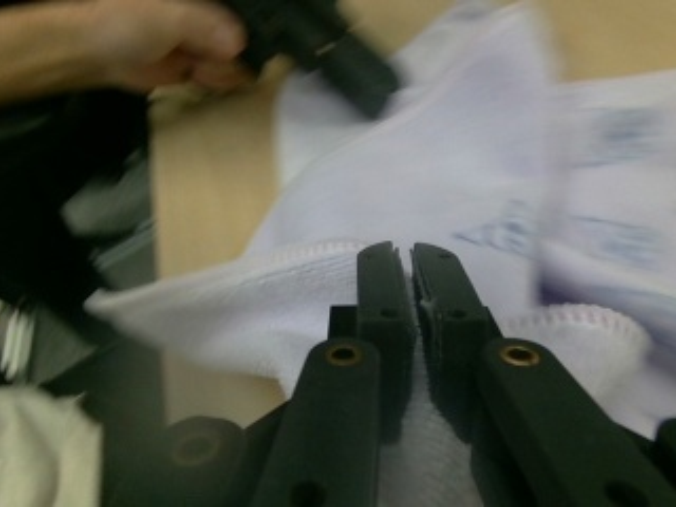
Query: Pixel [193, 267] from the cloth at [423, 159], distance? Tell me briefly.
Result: Just about 12.8 centimeters.
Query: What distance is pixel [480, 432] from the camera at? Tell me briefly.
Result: Roughly 7.2 centimeters from the viewpoint.
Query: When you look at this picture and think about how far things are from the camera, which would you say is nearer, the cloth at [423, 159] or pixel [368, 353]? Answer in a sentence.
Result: The closer one is pixel [368, 353].
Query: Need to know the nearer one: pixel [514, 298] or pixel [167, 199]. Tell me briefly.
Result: Pixel [514, 298], it seems.
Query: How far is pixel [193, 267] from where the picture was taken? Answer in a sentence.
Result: It's 24.0 centimeters away.
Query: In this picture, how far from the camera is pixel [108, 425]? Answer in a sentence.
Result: I'd estimate 28.0 centimeters.
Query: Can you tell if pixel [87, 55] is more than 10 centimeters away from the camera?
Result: Yep
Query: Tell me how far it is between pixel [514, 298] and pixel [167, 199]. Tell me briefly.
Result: 21.5 centimeters
